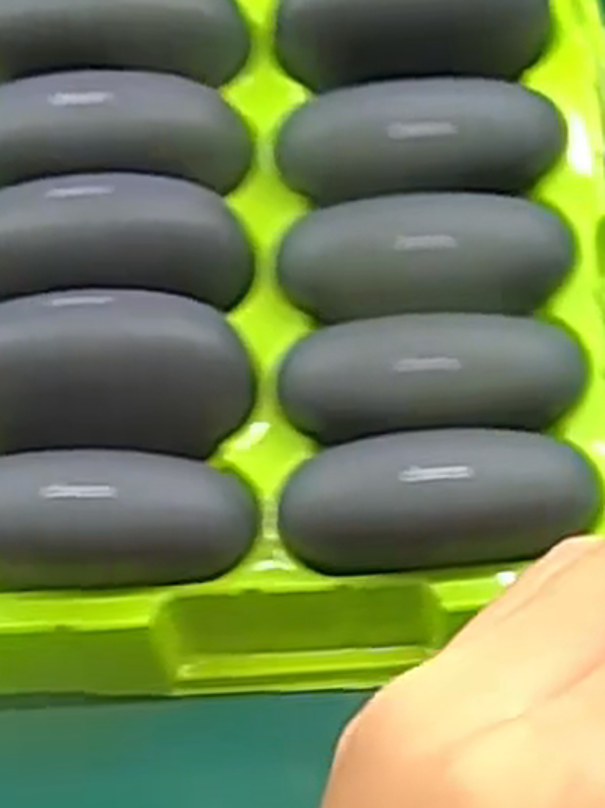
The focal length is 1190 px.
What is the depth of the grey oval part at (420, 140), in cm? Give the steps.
Edge pixels: (276, 148), (565, 133)
Physical size ≈ 6.7 cm
Size in the image = √((565 − 276)² + (148 − 133)²) = 289 px
Depth = focal length × physical size / size in the image = 1190 × 6.7 / 289 = 27.6 cm
